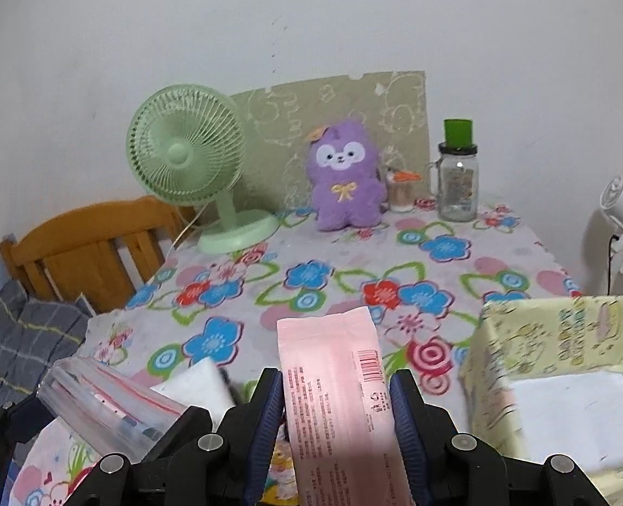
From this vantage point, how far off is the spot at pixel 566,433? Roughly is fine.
0.19m
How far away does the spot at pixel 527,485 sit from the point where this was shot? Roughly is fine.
0.05m
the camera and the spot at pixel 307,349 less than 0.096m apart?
no
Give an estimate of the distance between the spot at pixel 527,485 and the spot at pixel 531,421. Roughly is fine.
0.22m
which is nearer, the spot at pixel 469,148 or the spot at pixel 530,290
the spot at pixel 530,290
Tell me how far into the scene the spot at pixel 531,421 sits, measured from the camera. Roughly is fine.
0.21m
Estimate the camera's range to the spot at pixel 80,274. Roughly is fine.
0.91m
